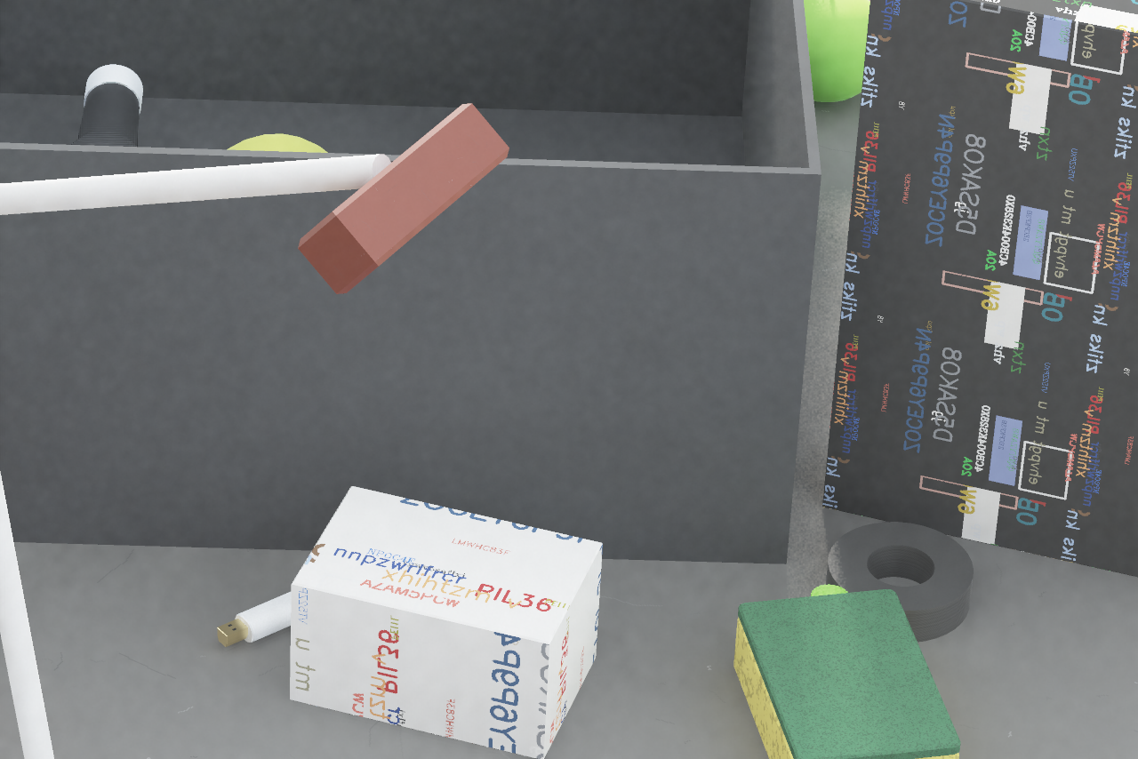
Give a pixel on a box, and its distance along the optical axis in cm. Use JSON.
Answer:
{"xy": [444, 621], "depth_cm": 209.6}

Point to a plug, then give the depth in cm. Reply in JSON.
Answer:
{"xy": [257, 621], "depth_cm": 217.8}

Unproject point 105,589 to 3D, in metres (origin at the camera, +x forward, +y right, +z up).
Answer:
(2.211, -0.216, -0.098)

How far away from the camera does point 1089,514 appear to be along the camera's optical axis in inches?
88.27

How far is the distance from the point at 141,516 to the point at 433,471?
0.459 ft

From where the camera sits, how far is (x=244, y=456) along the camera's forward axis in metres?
2.21

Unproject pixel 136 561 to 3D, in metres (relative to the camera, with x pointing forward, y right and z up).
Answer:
(2.230, -0.203, -0.086)

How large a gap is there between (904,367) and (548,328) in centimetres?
17.8

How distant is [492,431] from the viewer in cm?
220.4

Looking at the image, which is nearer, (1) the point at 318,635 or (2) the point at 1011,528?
(1) the point at 318,635

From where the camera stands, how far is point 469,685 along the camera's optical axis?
2.11m

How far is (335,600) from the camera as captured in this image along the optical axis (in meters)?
2.11

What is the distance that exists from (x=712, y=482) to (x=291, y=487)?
7.78 inches

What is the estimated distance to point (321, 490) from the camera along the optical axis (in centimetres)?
222.2

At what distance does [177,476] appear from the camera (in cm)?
221.7

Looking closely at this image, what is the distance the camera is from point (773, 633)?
2147mm

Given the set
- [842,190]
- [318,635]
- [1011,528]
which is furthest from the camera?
[842,190]

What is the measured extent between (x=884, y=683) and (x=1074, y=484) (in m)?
0.17

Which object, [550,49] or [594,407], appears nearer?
[594,407]
